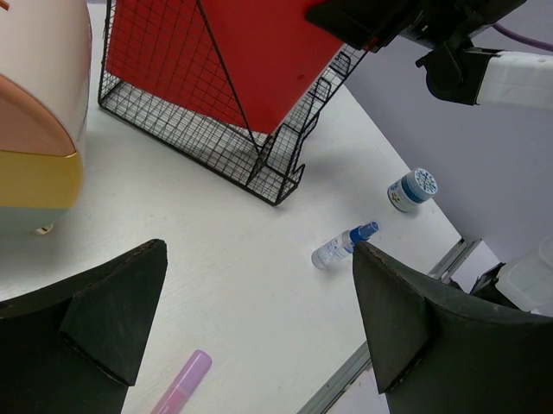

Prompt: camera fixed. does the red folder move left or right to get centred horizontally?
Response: right

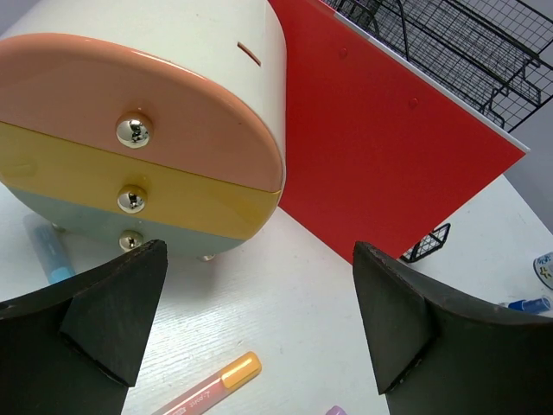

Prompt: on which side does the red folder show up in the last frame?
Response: right

